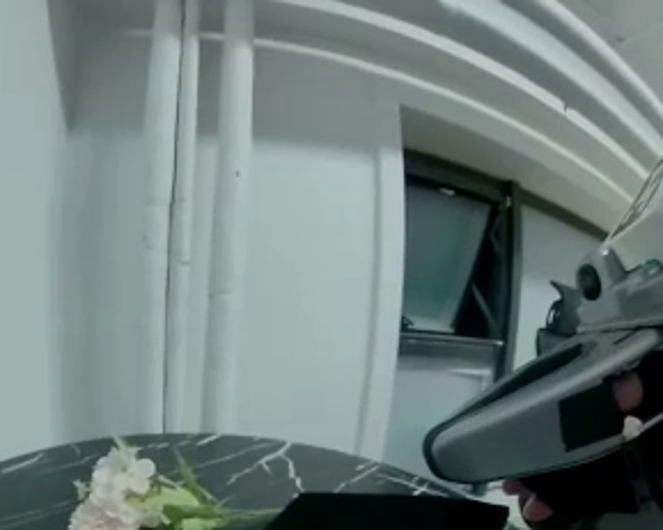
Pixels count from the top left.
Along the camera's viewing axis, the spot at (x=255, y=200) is 1.10 metres out.
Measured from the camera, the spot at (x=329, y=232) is 1.22 metres away.
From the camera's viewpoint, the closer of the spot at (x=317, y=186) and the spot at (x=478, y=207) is the spot at (x=317, y=186).
